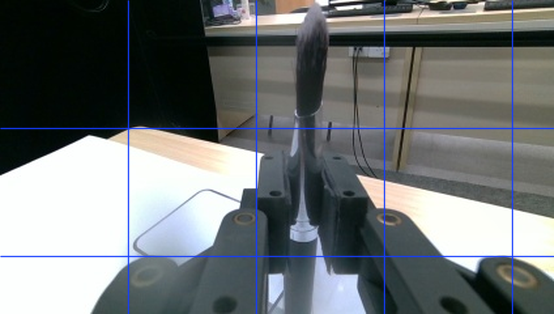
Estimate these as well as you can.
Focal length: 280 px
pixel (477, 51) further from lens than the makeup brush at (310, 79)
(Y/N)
Y
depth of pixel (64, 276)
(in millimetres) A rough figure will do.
about 271 millimeters
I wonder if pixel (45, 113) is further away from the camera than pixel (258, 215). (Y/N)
Y
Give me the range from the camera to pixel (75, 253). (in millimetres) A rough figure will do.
about 295 millimeters
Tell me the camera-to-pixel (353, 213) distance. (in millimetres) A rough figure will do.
about 74 millimeters
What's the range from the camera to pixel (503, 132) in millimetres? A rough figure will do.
about 1151 millimeters
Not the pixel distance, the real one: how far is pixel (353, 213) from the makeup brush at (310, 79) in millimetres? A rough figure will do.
about 38 millimeters
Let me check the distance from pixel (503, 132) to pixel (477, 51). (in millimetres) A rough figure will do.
about 355 millimeters
